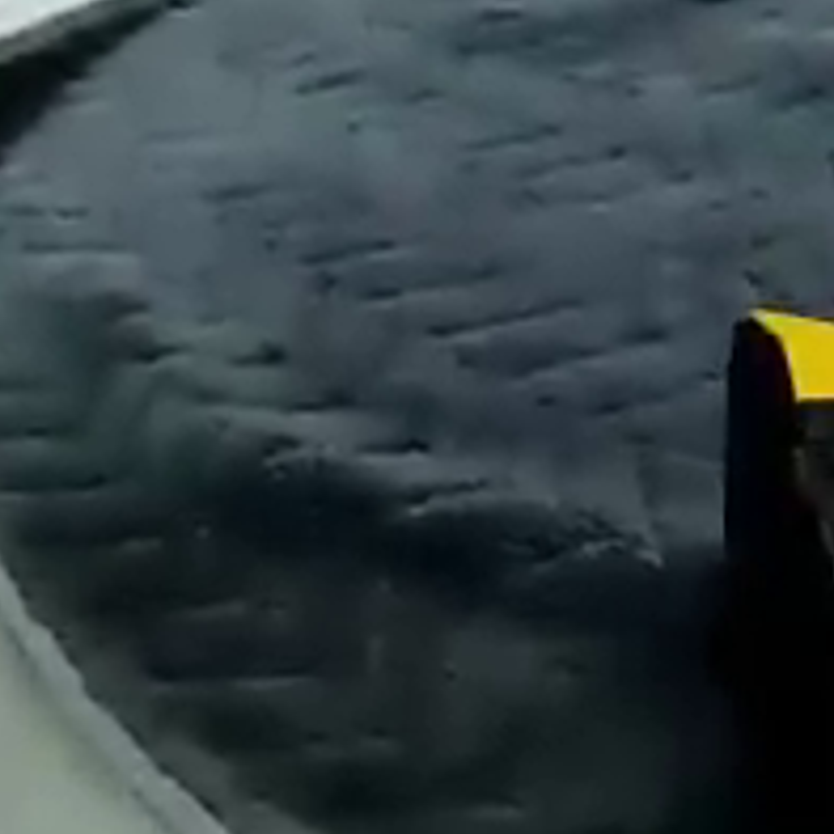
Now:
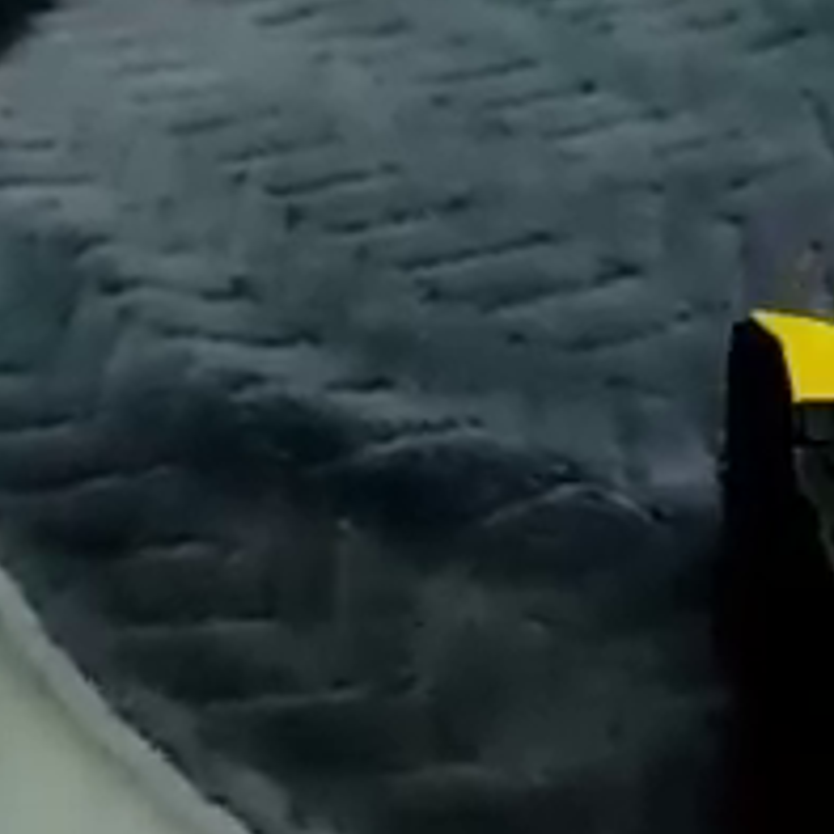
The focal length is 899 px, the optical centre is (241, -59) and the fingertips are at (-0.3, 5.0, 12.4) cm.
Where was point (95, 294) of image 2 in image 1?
[129, 361]
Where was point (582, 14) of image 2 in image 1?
[608, 79]
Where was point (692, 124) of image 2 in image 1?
[715, 186]
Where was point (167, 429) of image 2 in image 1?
[201, 491]
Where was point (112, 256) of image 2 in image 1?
[147, 324]
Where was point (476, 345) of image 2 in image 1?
[505, 407]
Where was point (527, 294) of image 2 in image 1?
[555, 357]
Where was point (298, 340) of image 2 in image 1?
[331, 405]
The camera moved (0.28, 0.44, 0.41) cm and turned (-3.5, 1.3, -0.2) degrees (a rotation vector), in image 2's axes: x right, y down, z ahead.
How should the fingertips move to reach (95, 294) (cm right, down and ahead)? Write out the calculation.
Same point in image 1: (129, 361)
Lens distortion: too large to triangulate
Depth by eye ≈ 17.6 cm
Right of the camera ≈ -3.1 cm
Down from the camera ≈ 7.4 cm
From the fingertips = (right, down, depth) − fingertips = (-3.1, 7.4, 17.6) − (-0.3, 5.0, 12.4) = (-2.8, 2.4, 5.2) cm
If I closed now, would that point be between the fingertips? no
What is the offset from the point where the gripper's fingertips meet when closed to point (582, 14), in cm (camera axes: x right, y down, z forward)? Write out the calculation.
Same point in image 1: (608, 79)
Lens distortion: too large to triangulate
Depth by eye ≈ 23.3 cm
Right of the camera ≈ 9.3 cm
Down from the camera ≈ 2.0 cm
From the fingertips = (right, down, depth) − fingertips = (9.3, 2.0, 23.3) − (-0.3, 5.0, 12.4) = (9.6, -3.0, 10.9) cm
If I closed now, would that point be between the fingertips? no
